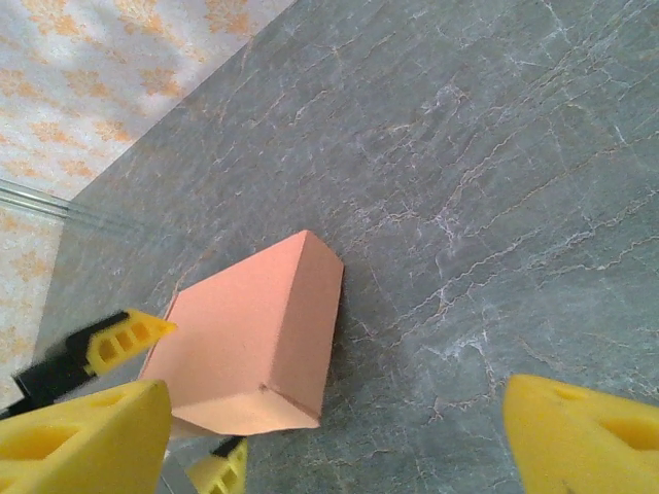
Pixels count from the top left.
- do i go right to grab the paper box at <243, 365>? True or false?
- False
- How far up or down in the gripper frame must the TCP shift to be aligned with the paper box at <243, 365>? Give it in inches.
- 3.1in down
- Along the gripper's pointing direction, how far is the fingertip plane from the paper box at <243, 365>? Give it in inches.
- Approx. 3.7in
